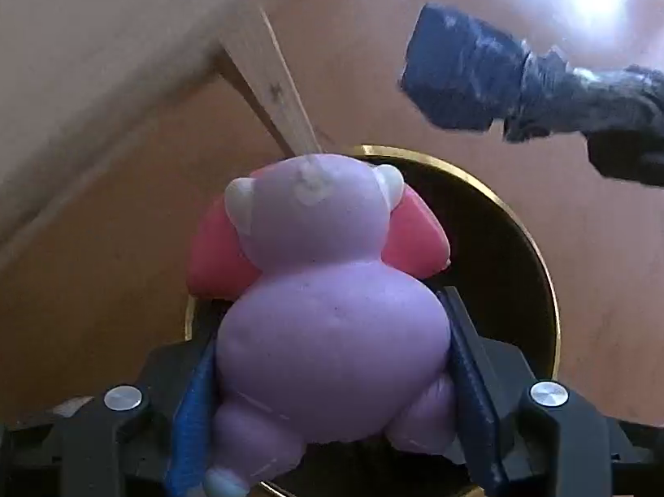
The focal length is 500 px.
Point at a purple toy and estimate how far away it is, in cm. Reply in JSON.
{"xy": [335, 345], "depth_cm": 8.8}
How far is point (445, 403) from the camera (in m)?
0.090
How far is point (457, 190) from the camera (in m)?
0.347
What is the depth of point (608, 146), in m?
0.159
